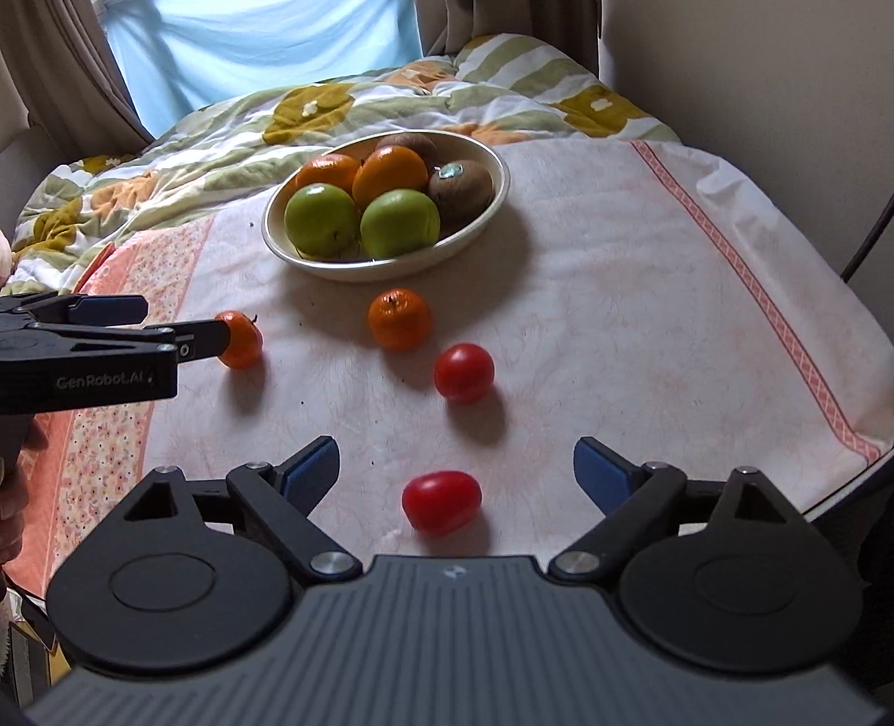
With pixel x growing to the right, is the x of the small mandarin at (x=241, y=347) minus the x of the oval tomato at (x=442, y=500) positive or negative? negative
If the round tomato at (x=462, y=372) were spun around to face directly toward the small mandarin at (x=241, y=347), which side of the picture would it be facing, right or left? left
